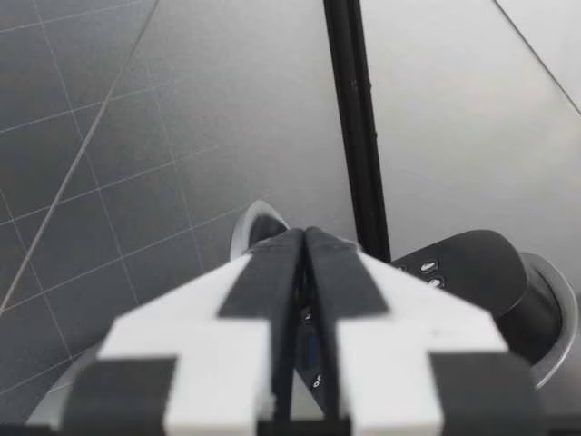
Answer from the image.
Q: What's the distance from my viewpoint to the spot at (x=232, y=51)? Tell me briefly.
A: The depth is 36.7 cm.
Q: In terms of depth, which comes first from the camera: the spot at (x=399, y=241) or the spot at (x=160, y=279)? Tell me briefly.
A: I'd say the spot at (x=160, y=279).
Q: Work out how far the spot at (x=34, y=92) is from the camera's viewpoint. Tell me briefly.
A: Depth: 30.5 cm.
Q: Tell me the distance from the viewpoint to the spot at (x=277, y=50). Tell me briefly.
A: 38.6 cm from the camera.
Q: Between the spot at (x=34, y=354) and the spot at (x=126, y=358), what's closest to the camera? Tell me briefly.
A: The spot at (x=126, y=358) is closer to the camera.
Q: Measure how far the spot at (x=232, y=51) and the spot at (x=126, y=358) are from each other. Tell me briefly.
A: Best guess: 33.0 cm.
Q: distance the spot at (x=34, y=354) and the spot at (x=34, y=92)
Tell me briefly.
A: Estimated: 15.7 cm.
Q: what is distance between the spot at (x=160, y=279) and the spot at (x=277, y=50)
Tell me briefly.
A: 17.0 cm or so.
